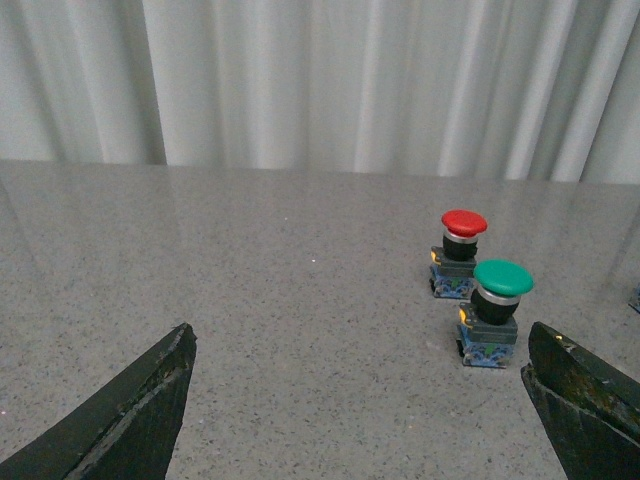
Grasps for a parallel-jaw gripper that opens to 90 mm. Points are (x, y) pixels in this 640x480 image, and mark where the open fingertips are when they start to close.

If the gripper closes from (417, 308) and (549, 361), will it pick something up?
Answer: No

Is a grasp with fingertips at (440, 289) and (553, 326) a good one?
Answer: Yes

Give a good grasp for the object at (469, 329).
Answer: [[450, 295], [539, 322]]

